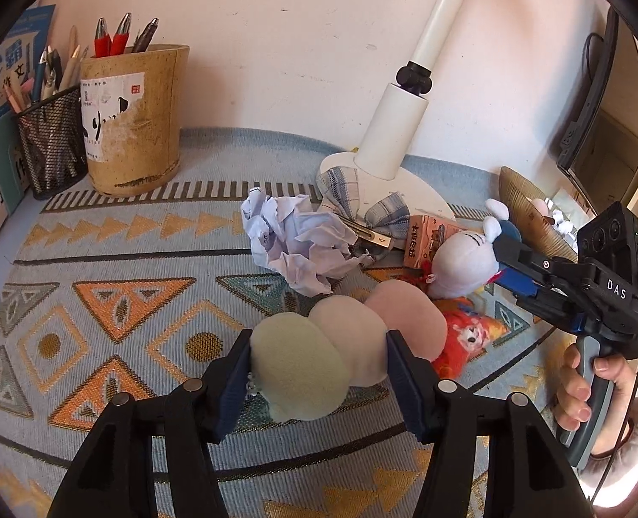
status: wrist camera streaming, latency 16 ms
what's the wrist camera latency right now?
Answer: 16 ms
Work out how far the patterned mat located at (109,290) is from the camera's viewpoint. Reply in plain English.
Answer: 0.123m or so.
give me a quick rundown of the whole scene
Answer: A table covered with a patterned cloth holds soft pastel plush balls, a crumpled sheet of white paper, a plaid bow and some small colorful items. Pen holders stand at the back left and a white stand is against the wall. On the right, a hand is holding a second black gripper device.
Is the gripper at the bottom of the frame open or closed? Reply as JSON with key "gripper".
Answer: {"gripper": "open"}
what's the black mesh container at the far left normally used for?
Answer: holding pens and pencils
